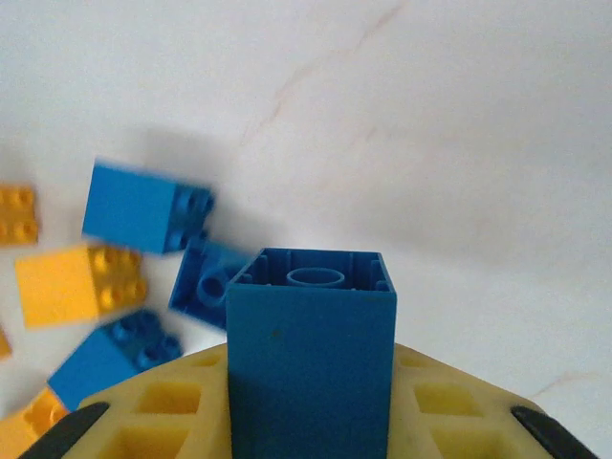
Is the orange lego @ <81, 282> nearer the camera than the blue block @ <311, 313>, or is it the reverse? Tell me briefly.
Answer: That's the blue block.
For a two-finger grasp, how wide is the blue lego @ <141, 210>? Round it. Tell me briefly.
Answer: About 3 centimeters, judging by the image.
Could you tell me whether the orange lego @ <81, 282> would fit into a gap 4.9 centimeters wide? Answer yes or no.
Answer: Yes
The blue lego @ <141, 210>, length end to end? Round it. Tell me briefly.
Answer: I'd put the blue lego @ <141, 210> at 5 centimeters.
What is the direct line distance between the blue lego @ <141, 210> and the orange lego @ <81, 282>? Round it. Tell me briefly.
Answer: The distance is about 4 centimeters.
